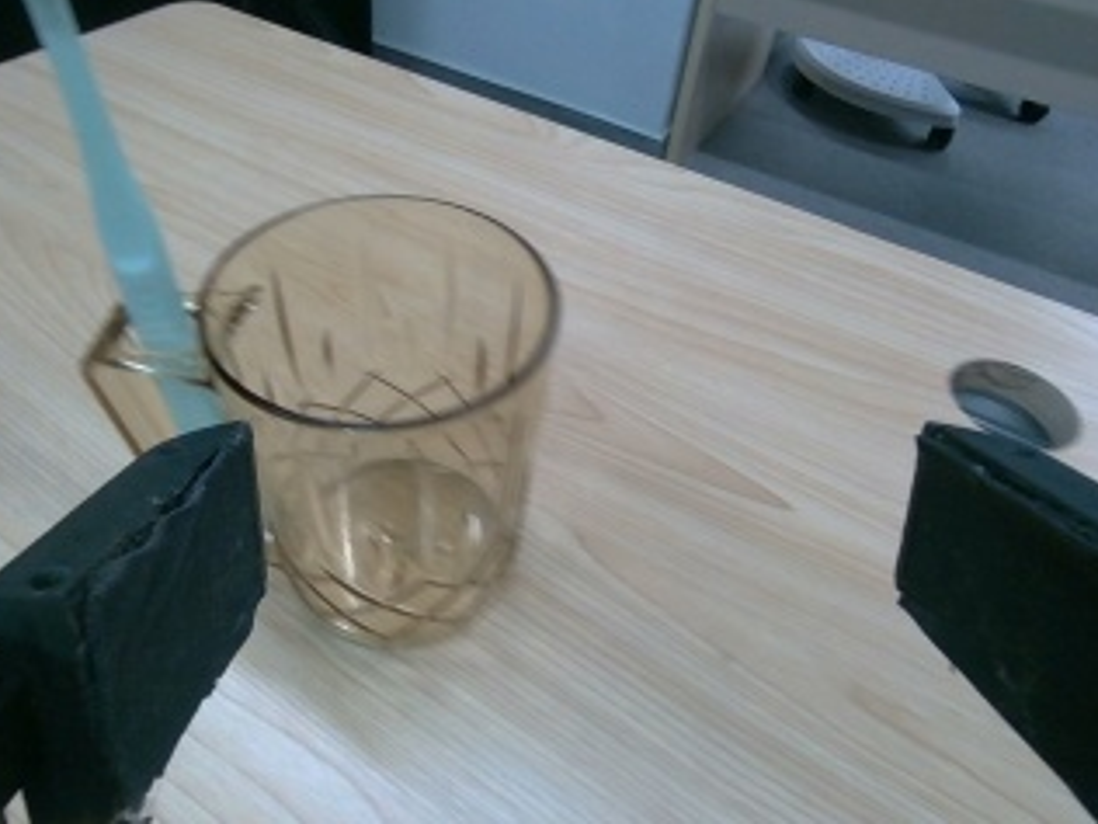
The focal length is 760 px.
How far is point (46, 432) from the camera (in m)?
0.255
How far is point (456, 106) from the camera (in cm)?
43.8
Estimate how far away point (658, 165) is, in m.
0.408
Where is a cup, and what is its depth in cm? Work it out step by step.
Position in the image: (377, 307)
Edge pixels: (321, 616), (398, 195)
Size in pixels = sqrt((398 - 321)**2 + (616 - 195)**2) = 428 px
Real size ~ 11.3 cm
Distance = focal length * real size / size in pixels = 760 * 11.3 / 428 = 20.1 cm
